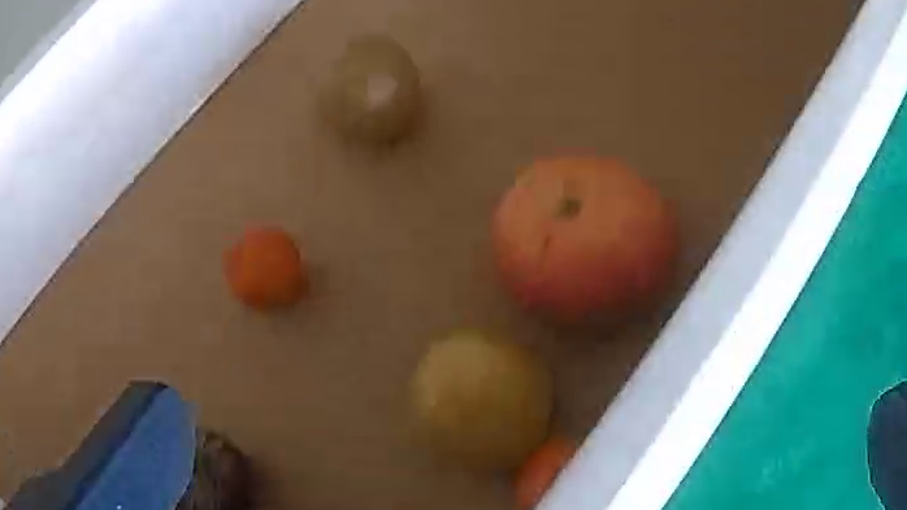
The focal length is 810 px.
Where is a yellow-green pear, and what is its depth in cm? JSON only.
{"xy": [372, 90], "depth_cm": 35.7}
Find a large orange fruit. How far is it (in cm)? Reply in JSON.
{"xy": [582, 232], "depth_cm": 27.2}
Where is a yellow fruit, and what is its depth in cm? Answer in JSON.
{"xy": [482, 397], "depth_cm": 25.7}
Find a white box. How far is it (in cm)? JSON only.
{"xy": [905, 31], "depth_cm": 24.8}
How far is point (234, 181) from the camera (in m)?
0.386
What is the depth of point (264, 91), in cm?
41.5
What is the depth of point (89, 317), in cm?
35.8
